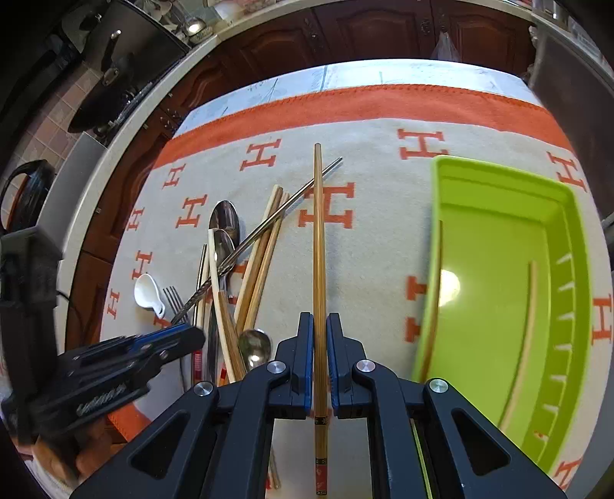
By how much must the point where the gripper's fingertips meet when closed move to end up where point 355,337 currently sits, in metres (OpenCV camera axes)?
(0.025, 0.013, 0.023)

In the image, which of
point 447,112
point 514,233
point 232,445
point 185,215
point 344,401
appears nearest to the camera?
point 232,445

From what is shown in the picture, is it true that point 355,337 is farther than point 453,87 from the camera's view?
No

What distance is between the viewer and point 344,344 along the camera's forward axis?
0.09 metres

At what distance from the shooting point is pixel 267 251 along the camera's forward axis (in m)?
0.19

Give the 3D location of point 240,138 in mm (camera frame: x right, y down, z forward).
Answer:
(-102, -167, 270)

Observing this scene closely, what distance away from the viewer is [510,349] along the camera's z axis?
0.11 m

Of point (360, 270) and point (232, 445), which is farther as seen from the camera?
point (360, 270)

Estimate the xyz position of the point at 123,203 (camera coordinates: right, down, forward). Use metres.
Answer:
(-0.451, -0.141, 0.396)

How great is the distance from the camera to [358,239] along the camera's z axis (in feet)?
0.57

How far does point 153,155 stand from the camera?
447 mm

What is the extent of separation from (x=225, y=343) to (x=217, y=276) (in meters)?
0.06

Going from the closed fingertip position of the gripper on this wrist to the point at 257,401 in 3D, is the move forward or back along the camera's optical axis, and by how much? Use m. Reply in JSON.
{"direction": "back", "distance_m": 0.070}

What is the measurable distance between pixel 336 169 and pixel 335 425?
208 millimetres

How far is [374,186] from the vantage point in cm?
18.4

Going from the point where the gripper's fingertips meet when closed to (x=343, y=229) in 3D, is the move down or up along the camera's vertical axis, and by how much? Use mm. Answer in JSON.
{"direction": "up", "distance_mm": 63}

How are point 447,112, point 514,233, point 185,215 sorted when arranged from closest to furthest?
1. point 514,233
2. point 447,112
3. point 185,215

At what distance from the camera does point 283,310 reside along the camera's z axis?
0.576 feet

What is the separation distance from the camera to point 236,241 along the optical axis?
7.80 inches

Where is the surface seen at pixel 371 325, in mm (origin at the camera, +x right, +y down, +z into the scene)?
(36, 41, 152)

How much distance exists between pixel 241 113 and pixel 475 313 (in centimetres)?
38.7

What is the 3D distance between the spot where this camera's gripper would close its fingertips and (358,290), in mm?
47

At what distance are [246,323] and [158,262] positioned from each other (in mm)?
169

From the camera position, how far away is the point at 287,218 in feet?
0.66

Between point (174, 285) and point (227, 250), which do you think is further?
point (174, 285)

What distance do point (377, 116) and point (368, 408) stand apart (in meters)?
0.25

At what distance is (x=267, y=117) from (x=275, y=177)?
122 millimetres
